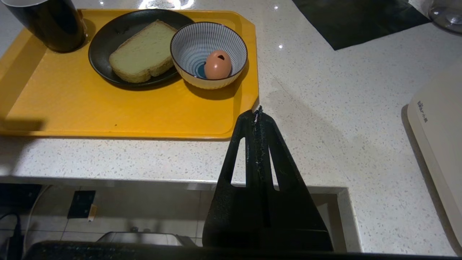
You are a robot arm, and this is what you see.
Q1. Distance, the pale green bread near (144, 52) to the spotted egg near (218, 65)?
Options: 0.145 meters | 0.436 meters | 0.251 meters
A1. 0.145 meters

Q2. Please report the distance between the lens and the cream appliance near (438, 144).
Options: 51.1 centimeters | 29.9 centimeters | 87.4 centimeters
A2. 29.9 centimeters

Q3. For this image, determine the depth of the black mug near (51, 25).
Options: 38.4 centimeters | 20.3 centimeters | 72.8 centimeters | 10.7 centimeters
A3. 38.4 centimeters

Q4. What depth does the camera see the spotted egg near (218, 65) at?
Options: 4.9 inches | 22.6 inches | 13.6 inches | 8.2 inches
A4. 13.6 inches

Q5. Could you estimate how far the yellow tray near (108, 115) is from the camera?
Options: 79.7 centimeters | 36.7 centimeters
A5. 36.7 centimeters

